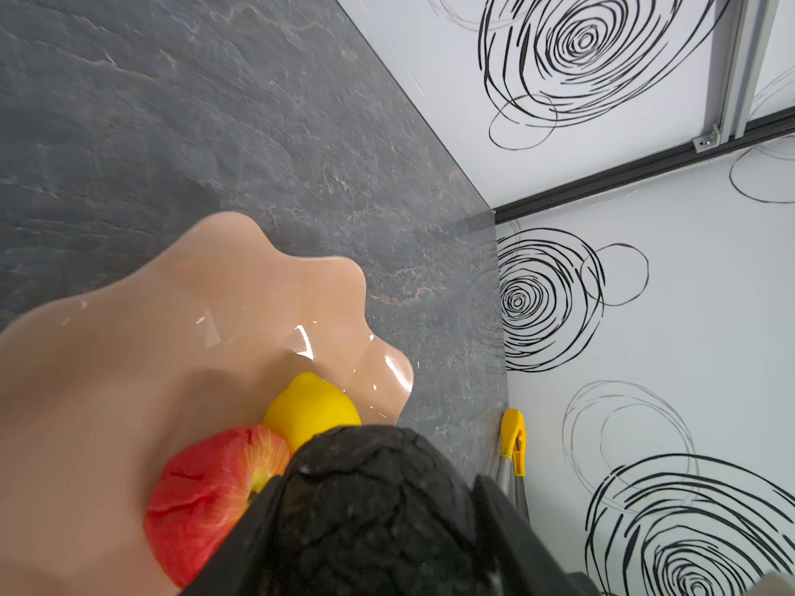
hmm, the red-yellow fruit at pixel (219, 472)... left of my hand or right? Hmm, left.
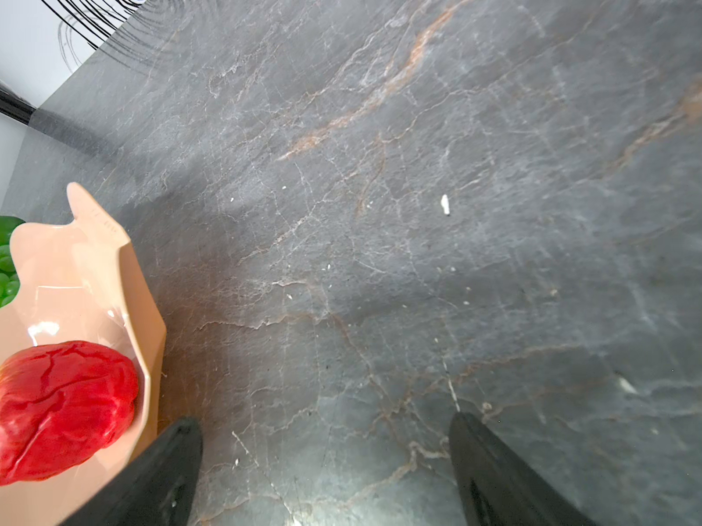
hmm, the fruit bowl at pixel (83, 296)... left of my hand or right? Hmm, left.
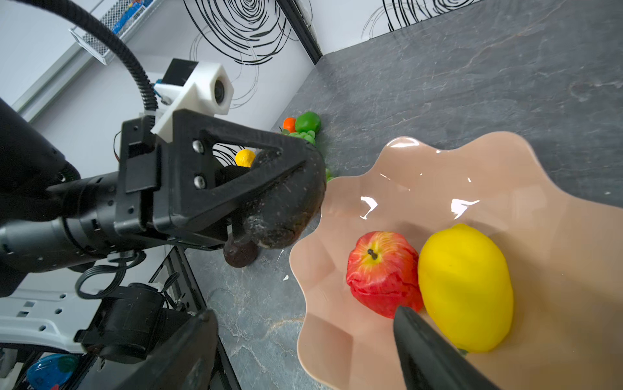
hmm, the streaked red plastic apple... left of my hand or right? Hmm, right.
